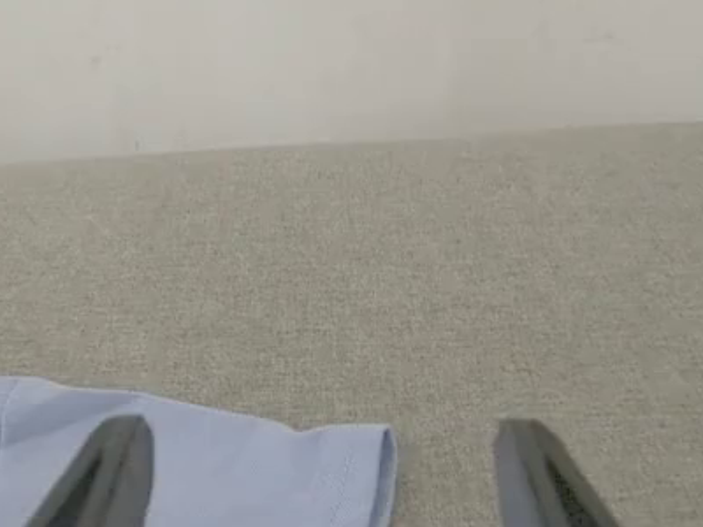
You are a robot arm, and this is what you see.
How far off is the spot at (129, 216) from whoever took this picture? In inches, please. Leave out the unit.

15.7

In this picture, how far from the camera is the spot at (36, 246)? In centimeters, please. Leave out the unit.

37.8

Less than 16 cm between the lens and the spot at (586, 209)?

no

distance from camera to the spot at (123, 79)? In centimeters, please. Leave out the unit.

58.7

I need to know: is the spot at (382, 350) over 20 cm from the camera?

yes

